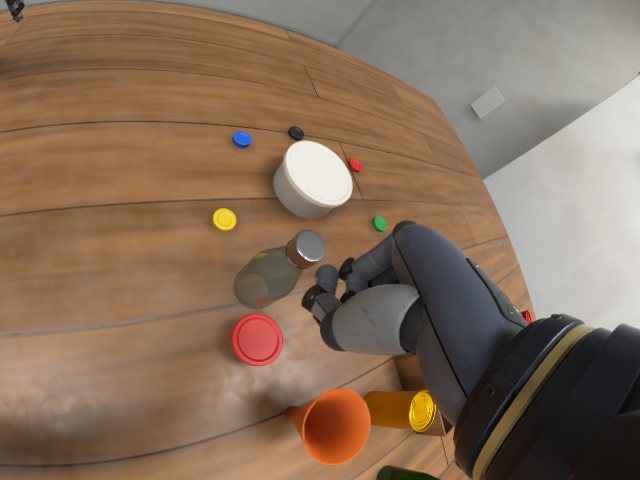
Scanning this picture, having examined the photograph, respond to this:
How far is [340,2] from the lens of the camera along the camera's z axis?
7.927 feet

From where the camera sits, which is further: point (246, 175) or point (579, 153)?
point (579, 153)

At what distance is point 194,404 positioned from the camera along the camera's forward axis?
0.23 metres

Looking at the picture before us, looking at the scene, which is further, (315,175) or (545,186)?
(545,186)

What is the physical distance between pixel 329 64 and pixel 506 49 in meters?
2.03

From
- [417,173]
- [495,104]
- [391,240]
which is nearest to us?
[391,240]

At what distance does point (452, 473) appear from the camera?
0.35 m

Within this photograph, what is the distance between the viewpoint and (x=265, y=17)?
239.6 centimetres

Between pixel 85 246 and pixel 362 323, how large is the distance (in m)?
0.30

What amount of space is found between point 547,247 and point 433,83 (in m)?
1.85

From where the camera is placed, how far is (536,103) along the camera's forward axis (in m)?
1.43

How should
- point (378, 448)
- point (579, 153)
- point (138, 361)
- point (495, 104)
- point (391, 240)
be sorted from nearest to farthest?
1. point (391, 240)
2. point (138, 361)
3. point (378, 448)
4. point (579, 153)
5. point (495, 104)

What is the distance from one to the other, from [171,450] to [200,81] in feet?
1.80

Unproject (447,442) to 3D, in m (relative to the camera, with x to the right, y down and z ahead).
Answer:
(0.242, 0.385, 0.376)

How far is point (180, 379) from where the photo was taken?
229 mm

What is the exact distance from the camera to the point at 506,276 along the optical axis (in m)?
0.81

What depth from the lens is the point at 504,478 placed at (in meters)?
0.03

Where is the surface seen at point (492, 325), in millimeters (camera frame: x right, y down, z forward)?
(52, 26, 68)

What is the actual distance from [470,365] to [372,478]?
0.38m

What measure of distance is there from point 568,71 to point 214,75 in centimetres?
238.7

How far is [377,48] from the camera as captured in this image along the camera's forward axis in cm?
258.2

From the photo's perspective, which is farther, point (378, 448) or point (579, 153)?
point (579, 153)

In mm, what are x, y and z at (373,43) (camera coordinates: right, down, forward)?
(638, -2345, 2612)
